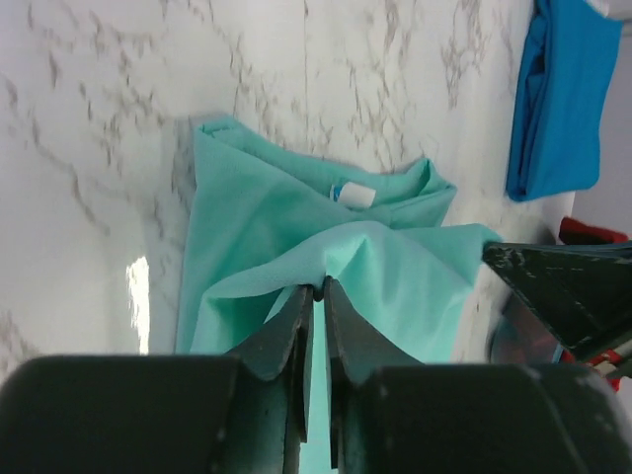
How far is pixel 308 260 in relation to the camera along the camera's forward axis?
0.497 ft

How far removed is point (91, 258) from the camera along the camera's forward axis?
0.522ft

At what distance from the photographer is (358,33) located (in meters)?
0.229

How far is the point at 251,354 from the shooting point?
8.0cm

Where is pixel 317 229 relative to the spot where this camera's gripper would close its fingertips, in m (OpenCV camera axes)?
(-0.001, -0.024, 0.058)

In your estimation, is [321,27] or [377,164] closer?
[321,27]

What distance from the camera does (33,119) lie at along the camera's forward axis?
0.137 metres

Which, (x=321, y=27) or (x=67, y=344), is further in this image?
(x=321, y=27)

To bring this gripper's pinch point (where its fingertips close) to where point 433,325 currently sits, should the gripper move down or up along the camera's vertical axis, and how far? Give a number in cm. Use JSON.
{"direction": "down", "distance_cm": 3.0}

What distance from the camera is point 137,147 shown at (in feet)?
0.532

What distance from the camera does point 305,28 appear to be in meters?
0.204

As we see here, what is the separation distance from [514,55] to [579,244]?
0.247 meters

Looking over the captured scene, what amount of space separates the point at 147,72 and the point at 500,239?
24.2cm

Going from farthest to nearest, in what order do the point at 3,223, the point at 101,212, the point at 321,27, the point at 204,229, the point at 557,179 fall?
the point at 557,179, the point at 321,27, the point at 204,229, the point at 101,212, the point at 3,223

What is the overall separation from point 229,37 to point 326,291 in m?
0.127

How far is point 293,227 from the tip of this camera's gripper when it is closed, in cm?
5.7

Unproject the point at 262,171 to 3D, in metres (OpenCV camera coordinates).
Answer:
(-0.029, -0.032, 0.185)

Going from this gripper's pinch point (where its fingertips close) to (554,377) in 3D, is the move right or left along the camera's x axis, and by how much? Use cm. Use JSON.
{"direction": "right", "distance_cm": 2.2}

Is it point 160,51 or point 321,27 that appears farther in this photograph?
point 321,27

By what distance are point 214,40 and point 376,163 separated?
0.130 m

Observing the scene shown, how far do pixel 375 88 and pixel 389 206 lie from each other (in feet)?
0.256

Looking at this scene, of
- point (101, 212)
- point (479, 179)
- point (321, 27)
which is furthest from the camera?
point (479, 179)

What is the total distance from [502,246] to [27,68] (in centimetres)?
26.4

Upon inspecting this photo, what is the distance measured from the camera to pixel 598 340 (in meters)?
0.228

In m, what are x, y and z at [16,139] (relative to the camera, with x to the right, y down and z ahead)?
(-0.108, -0.035, 0.135)

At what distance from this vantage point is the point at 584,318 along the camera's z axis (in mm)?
236

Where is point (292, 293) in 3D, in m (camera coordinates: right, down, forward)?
(-0.010, 0.018, 0.131)
